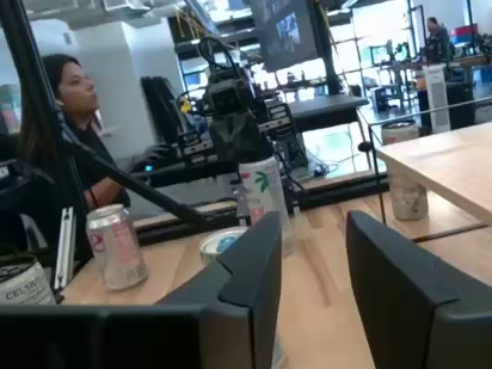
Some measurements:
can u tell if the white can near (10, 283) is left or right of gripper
It's left for the white can near (10, 283).
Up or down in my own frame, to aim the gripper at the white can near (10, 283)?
Move down.
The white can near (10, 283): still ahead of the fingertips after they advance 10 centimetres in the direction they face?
yes
